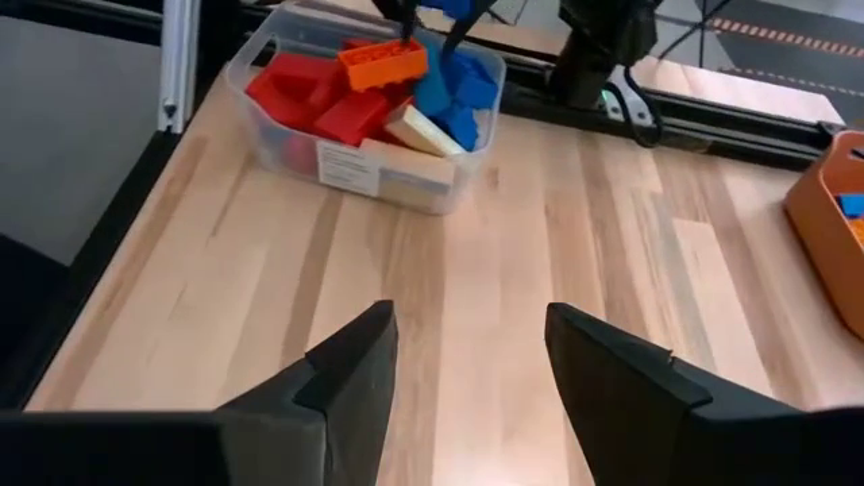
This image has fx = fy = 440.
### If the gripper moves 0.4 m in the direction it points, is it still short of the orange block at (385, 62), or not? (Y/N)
N

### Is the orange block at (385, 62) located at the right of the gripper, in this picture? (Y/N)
N

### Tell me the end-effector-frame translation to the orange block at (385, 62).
left: 0.052 m, up: 0.069 m, forward: 0.264 m

